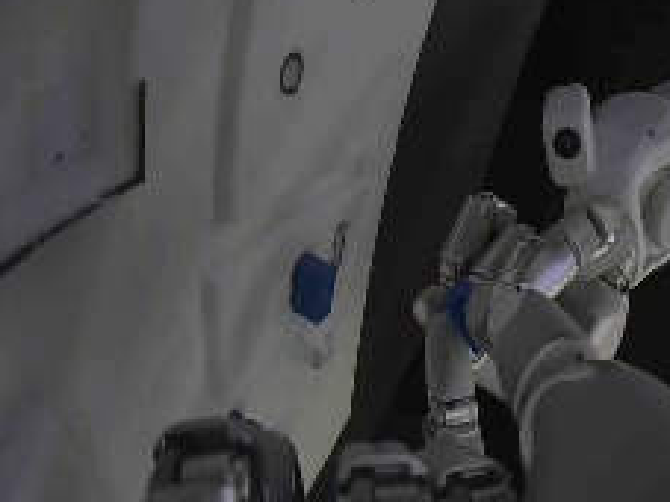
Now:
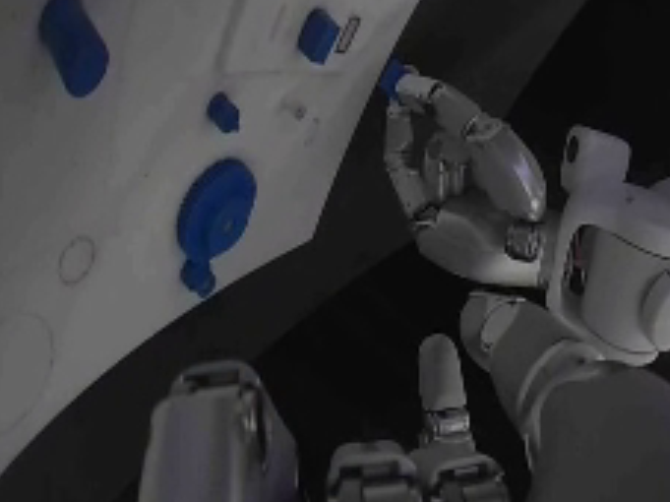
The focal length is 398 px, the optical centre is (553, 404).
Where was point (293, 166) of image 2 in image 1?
[319, 390]
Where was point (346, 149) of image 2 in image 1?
[361, 325]
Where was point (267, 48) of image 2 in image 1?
[260, 343]
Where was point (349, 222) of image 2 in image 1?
[377, 371]
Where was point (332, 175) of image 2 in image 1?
[354, 358]
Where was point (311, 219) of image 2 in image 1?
[345, 406]
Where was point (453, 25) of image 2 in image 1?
[430, 137]
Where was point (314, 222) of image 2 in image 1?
[348, 405]
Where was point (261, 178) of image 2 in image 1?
[294, 429]
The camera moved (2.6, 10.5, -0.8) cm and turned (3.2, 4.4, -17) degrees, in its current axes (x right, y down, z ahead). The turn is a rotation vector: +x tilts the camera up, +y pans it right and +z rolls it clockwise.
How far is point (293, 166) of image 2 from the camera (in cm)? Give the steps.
In image 1: (319, 390)
Lens distortion: too large to triangulate
Estimated depth ≈ 25.6 cm
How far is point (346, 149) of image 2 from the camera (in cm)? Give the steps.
In image 1: (361, 325)
Lens distortion: too large to triangulate
Estimated depth ≈ 31.3 cm
